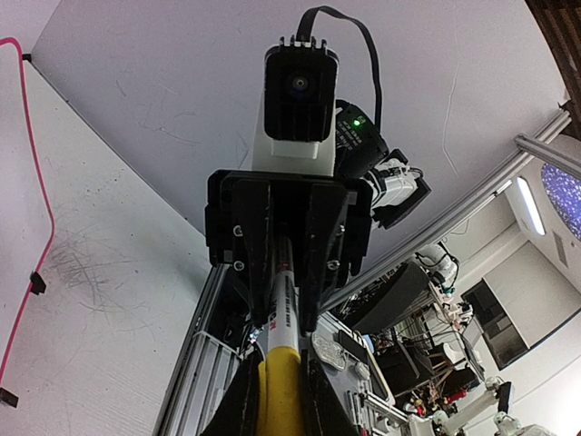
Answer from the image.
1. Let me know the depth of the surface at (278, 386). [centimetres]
In this image, the depth of the surface at (278, 386) is roughly 7.3 cm.
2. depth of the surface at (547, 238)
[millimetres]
The distance between the lens and the surface at (547, 238) is 3639 mm.
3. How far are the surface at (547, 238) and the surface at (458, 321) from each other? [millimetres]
Measured point to point, the surface at (547, 238) and the surface at (458, 321) are 2838 mm apart.
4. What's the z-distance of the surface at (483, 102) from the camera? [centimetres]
The z-distance from the camera to the surface at (483, 102) is 56.7 cm.
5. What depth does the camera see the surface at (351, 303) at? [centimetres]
The surface at (351, 303) lies at roughly 111.9 cm from the camera.
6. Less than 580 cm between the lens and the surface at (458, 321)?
Yep
